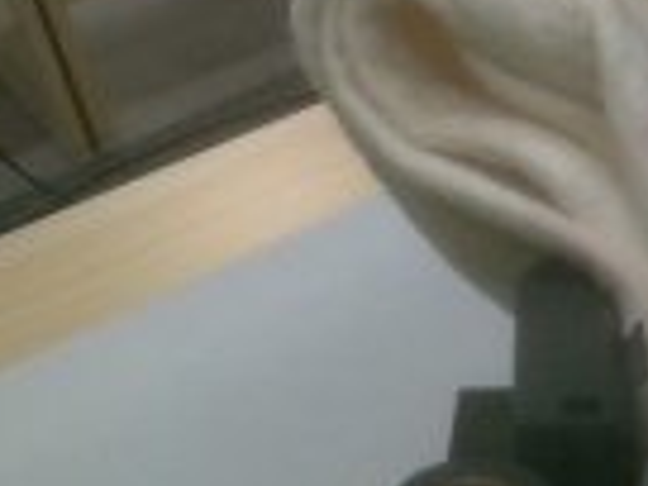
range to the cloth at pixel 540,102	4.2 in
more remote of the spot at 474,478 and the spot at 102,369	the spot at 102,369
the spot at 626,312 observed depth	3.7 in
